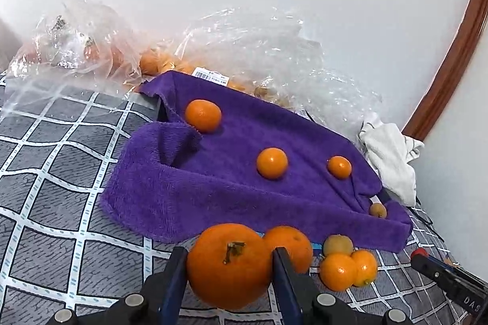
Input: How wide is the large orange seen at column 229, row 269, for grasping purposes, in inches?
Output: That'd be about 1.6 inches.
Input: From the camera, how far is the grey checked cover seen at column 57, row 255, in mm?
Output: 109 millimetres, roughly.
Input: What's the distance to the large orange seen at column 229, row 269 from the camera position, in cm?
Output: Maybe 10.3 centimetres.
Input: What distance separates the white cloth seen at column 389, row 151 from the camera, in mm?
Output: Around 408 millimetres.
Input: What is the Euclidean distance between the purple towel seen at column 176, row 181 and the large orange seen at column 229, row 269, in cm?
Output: I get 6.9 centimetres.
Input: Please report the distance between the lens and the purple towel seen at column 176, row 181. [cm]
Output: 14.8 centimetres, roughly.
